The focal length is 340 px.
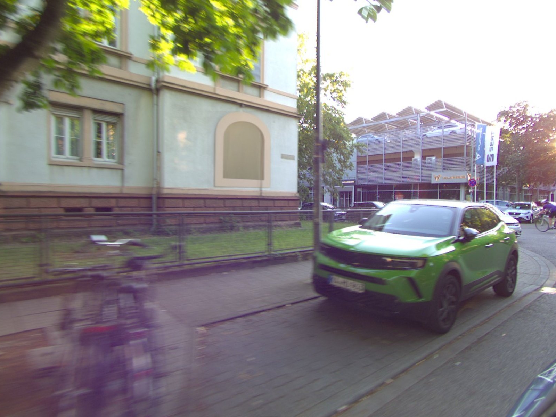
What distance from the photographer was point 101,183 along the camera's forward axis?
10.5 metres

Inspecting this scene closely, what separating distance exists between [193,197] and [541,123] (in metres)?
28.2

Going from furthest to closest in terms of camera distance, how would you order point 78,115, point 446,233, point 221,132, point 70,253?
point 221,132 → point 78,115 → point 70,253 → point 446,233

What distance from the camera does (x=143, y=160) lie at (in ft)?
37.0

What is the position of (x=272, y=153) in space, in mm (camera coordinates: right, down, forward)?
(-224, -2186, 14178)

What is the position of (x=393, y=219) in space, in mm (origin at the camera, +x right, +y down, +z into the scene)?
(2066, 187, 6192)

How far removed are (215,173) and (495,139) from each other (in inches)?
949

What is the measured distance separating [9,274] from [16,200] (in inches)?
197

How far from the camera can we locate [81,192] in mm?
9953

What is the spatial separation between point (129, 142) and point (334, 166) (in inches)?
629

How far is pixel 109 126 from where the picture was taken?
431 inches

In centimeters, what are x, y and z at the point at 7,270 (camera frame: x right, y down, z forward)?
(-424, 94, 534)

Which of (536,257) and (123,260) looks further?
(536,257)

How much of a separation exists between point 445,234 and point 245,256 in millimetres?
3631

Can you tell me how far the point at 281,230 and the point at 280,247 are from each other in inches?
172

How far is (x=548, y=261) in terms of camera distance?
874 centimetres

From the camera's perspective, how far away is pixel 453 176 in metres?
32.5

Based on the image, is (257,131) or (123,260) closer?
(123,260)

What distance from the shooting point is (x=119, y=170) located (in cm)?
1083

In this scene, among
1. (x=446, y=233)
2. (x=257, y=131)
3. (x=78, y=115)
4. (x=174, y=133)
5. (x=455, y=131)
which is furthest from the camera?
(x=455, y=131)

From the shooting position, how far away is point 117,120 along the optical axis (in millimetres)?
10872

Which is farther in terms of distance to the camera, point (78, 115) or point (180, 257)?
point (78, 115)

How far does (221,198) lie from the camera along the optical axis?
12.5m
